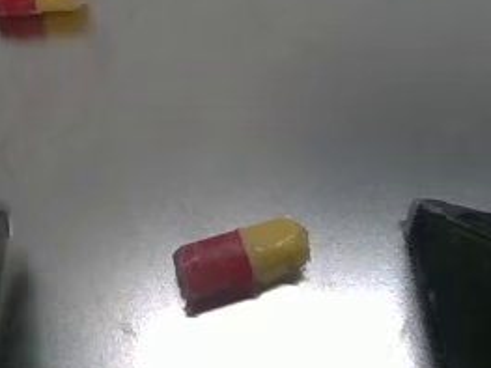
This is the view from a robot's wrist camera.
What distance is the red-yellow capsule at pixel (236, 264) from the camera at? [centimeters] 10.3 centimetres
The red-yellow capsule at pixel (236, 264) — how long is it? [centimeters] 1.9 centimetres
